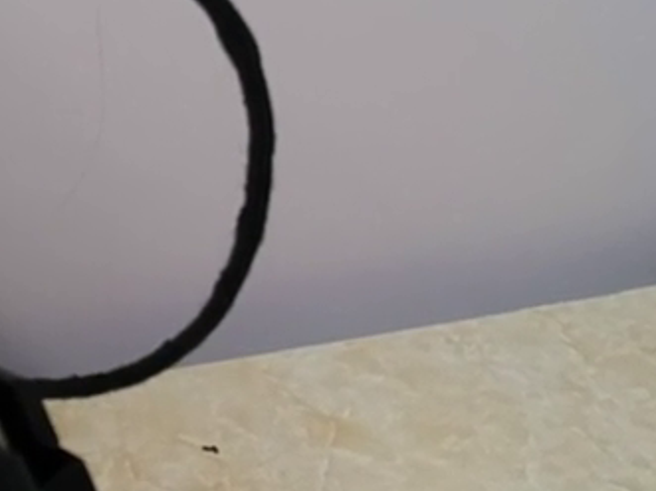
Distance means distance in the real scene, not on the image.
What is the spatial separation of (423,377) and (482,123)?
0.190 metres

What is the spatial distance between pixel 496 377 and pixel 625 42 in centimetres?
27.0

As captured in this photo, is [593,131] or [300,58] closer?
[300,58]

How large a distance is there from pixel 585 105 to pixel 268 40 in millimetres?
259

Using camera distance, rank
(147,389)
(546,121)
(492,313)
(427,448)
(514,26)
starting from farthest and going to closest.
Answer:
(492,313)
(546,121)
(514,26)
(147,389)
(427,448)

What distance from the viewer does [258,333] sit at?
2.429 feet

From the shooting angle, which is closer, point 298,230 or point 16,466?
point 16,466

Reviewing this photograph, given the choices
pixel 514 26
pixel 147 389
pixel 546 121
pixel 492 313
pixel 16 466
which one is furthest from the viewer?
pixel 492 313

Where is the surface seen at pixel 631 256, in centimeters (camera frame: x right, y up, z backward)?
(25.5, -0.8, -84.4)

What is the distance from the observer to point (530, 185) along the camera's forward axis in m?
0.769

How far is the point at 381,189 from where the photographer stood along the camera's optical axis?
721 millimetres

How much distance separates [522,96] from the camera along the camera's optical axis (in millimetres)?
730

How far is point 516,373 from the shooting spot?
0.676 metres

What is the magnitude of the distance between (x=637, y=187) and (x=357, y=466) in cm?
36.9

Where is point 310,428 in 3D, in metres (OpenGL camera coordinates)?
(-0.010, -0.112, -0.615)

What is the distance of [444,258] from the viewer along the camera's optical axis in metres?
0.771

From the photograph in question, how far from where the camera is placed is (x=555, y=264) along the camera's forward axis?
0.817m

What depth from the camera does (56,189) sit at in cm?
63.0

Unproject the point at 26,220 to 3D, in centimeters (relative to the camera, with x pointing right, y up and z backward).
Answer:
(-19.3, 1.7, -63.1)

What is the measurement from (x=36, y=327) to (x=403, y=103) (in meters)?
0.294

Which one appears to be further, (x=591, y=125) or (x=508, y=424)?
(x=591, y=125)

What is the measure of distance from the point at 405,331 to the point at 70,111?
0.279 meters

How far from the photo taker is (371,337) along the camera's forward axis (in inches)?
27.91
